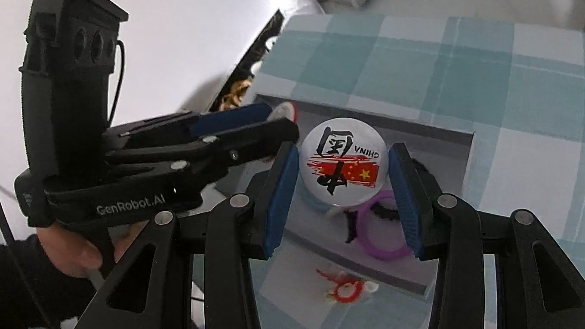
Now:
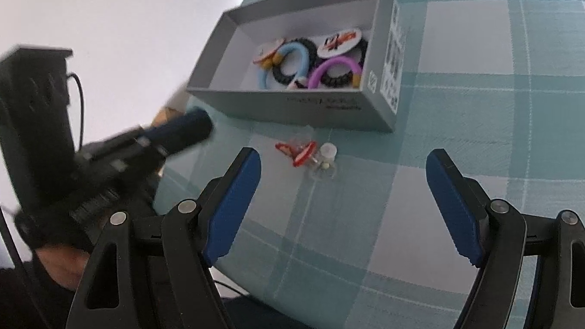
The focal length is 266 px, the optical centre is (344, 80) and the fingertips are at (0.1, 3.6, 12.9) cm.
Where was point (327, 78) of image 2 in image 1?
[379, 208]
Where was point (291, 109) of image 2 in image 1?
[333, 244]
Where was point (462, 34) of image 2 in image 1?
[528, 183]
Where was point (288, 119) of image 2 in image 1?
[329, 249]
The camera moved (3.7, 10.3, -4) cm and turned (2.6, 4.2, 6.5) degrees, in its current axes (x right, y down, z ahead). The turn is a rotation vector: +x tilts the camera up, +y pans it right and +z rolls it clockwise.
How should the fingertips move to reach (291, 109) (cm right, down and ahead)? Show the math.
Match in image 1: (333, 244)
Lens distortion: too large to triangulate
Depth by eye ≈ 18.4 cm
Right of the camera = (x - centre x) × depth / focal length = (291 - 344) × 18.4 / 266 = -3.7 cm
Down from the camera = (y - centre y) × depth / focal length = (109 - 80) × 18.4 / 266 = 2.0 cm
From the fingertips = (right, down, depth) - fingertips = (-3.7, 2.0, 18.4) - (0.1, 3.6, 12.9) = (-3.8, -1.6, 5.5) cm
Between the fingers? no
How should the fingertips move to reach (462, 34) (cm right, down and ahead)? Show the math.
Match in image 1: (528, 183)
Lens distortion: too large to triangulate
Depth by eye ≈ 19.5 cm
Right of the camera ≈ 9.3 cm
Down from the camera ≈ -3.6 cm
From the fingertips = (right, down, depth) - fingertips = (9.3, -3.6, 19.5) - (0.1, 3.6, 12.9) = (9.2, -7.2, 6.6) cm
Between the fingers? no
